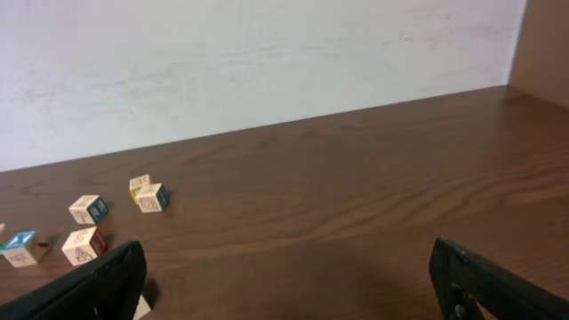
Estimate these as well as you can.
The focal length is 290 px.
Query: Which half of the photo should I crop off to keep the cube at x=153, y=198, left or right?
Result: right
Query: If the two vertical halves of the frame changed places, would the cube at x=153, y=198 be found to the left of the centre line?
Result: no
Query: After applying np.flipud to the image, which would appear lower, the cube at x=153, y=198 or the block at x=84, y=248?
Result: the cube
